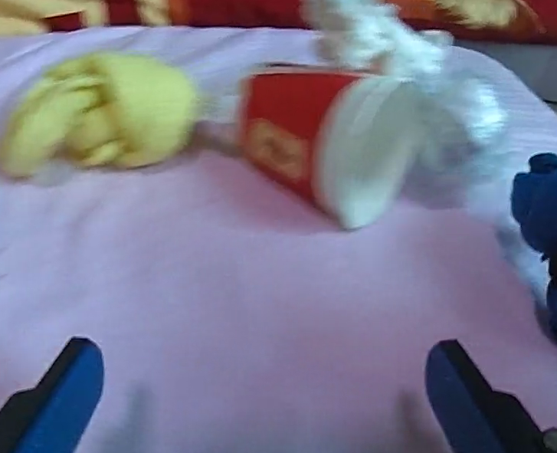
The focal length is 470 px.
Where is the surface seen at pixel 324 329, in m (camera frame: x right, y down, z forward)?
(0.018, 0.039, 0.177)

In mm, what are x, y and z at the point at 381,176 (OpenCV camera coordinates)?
(50, -24, 222)

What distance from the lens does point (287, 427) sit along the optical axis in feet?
0.475

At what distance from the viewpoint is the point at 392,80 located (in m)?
0.193

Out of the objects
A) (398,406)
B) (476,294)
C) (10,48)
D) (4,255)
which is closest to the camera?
(398,406)

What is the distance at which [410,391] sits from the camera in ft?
0.525

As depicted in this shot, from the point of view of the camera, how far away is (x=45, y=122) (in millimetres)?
196

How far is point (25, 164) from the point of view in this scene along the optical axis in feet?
0.665

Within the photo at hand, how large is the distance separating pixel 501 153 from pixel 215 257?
0.153 meters

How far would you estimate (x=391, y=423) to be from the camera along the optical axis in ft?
0.491

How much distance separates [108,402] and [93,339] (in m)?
0.027

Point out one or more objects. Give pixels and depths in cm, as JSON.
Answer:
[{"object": "pink sheet", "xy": [196, 295], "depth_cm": 18.1}, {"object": "yellow wad", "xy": [105, 114], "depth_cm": 21.2}, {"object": "red paper cup", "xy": [312, 141], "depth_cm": 19.9}]

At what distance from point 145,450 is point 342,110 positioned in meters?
0.149

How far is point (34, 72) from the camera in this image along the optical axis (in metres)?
0.304

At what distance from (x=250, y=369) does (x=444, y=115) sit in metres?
0.146

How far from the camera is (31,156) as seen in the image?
0.199 metres

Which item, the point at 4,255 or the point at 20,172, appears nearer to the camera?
the point at 4,255

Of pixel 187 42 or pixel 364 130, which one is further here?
pixel 187 42
